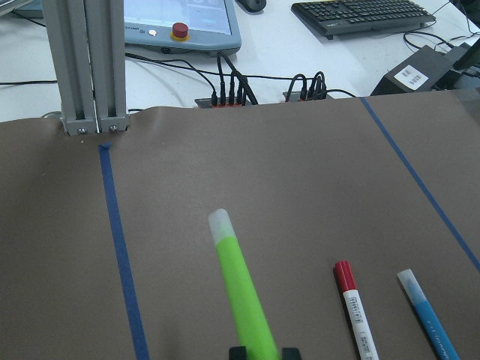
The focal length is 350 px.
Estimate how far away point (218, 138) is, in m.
0.440
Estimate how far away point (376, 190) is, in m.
0.453
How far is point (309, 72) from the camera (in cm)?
74.3
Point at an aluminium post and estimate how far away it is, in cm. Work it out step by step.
Location: (87, 67)
Edge pixels: (54, 68), (124, 64)
Size in the image = sqrt((124 - 54)^2 + (68 - 64)^2) = 70 px
Physical size: about 6.3 cm
Distance = focal length * physical size / size in the image = 350 * 6.3 / 70 = 31.5 cm
